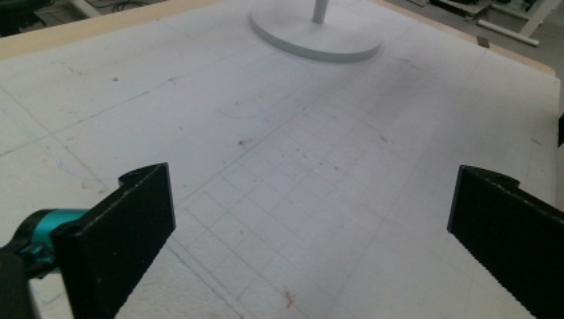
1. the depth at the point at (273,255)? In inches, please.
7.8 in
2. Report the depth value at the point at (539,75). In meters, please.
0.476 m
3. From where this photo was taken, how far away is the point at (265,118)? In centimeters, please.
29.1 cm
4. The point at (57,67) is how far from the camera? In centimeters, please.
29.8 cm
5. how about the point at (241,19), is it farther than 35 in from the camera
nope
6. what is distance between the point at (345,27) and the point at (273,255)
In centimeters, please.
38.5 cm
